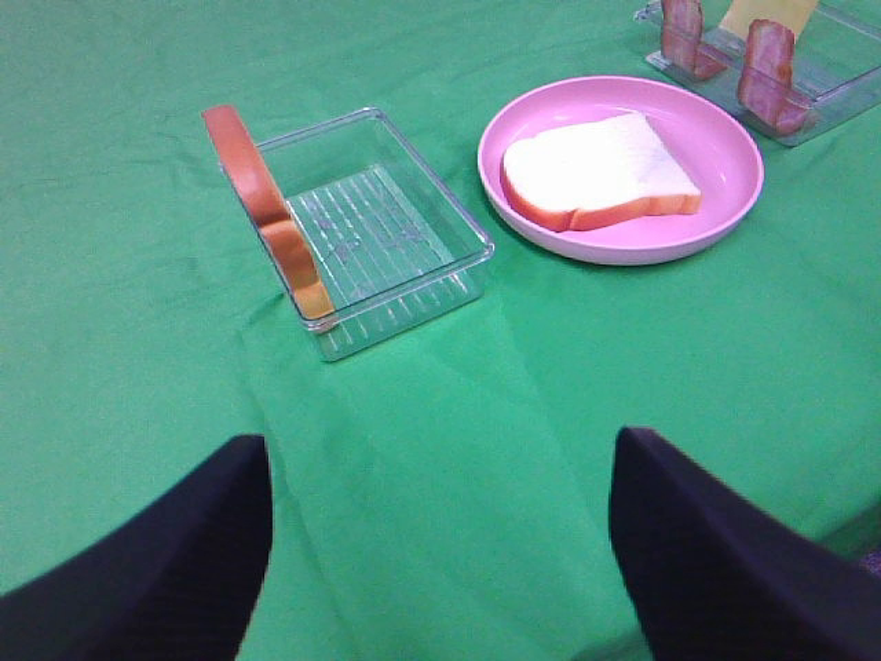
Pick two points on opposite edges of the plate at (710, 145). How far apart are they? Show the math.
Physical span ~ 20.7 cm
Edge pixels: (479, 170), (763, 170)
Span in the image = 763 - 479 = 284 px
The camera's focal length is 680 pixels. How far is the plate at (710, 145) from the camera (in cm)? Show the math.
Depth = focal length * physical span / span in the image = 680 * 20.7 / 284 = 49.6 cm
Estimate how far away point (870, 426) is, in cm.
39.6
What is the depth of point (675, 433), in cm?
39.8
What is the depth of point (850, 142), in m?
0.563
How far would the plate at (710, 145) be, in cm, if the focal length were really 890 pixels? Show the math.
Depth = focal length * physical span / span in the image = 890 * 20.7 / 284 = 64.9 cm
